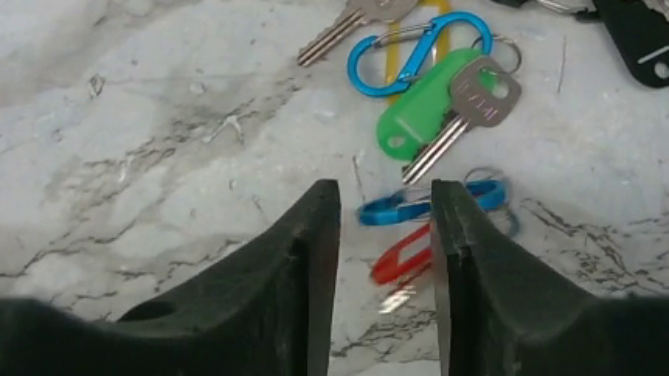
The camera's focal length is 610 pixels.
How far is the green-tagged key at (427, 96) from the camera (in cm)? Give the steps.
True size ≈ 1.5 cm
Edge pixels: (414, 84), (444, 113)
Apparent size = √((444 − 414)² + (113 − 84)²) = 42 px
Depth = focal length × true size / apparent size = 610 × 1.5 / 42 = 21.8 cm
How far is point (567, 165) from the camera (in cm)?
21.4
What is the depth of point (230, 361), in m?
0.056
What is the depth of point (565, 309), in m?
0.072
